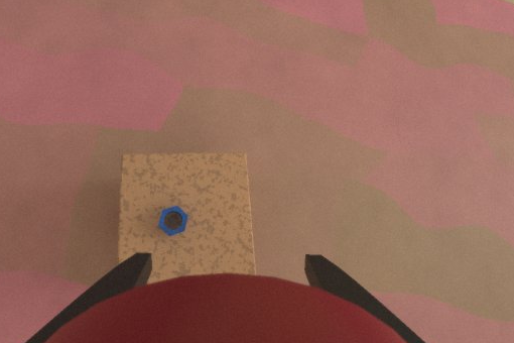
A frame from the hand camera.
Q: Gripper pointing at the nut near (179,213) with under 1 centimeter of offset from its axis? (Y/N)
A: N
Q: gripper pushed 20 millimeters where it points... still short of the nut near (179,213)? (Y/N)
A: Y
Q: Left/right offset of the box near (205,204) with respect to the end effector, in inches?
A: That's 0.5 inches left.
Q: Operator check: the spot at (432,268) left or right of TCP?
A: It's right for the spot at (432,268).
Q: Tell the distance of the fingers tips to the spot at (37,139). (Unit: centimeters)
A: About 17.9 centimeters straight-line.
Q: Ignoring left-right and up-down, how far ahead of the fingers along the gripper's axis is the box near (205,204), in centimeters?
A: Around 5.3 centimeters to go.
